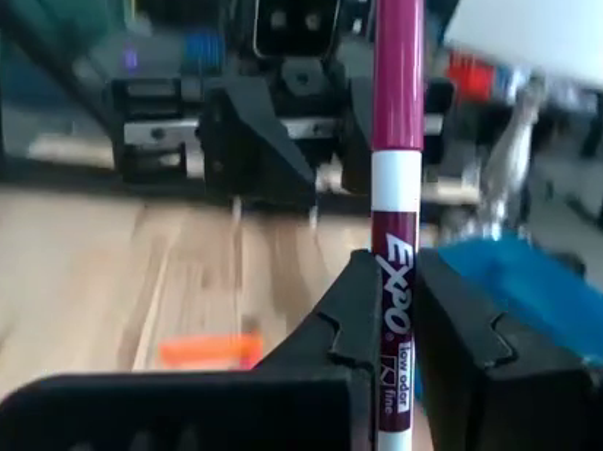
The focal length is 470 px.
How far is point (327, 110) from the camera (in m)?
0.256
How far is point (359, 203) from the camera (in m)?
0.735
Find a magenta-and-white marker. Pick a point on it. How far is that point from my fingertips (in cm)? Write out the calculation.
Where the fingertips would meet: pixel (399, 268), depth ≈ 10.9 cm
Magenta-and-white marker: pixel (397, 48), depth ≈ 10.0 cm
Ahead = object depth − fingertip depth = 10.0 − 10.9 = -0.9 cm
Right of the fingertips ≈ -0.1 cm
Down from the fingertips ≈ -4.8 cm
Distance = √(ahead² + right² + down²) = √((-0.9)² + (-0.1)² + (-4.8)²) = 4.9 cm
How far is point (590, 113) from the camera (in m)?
2.940
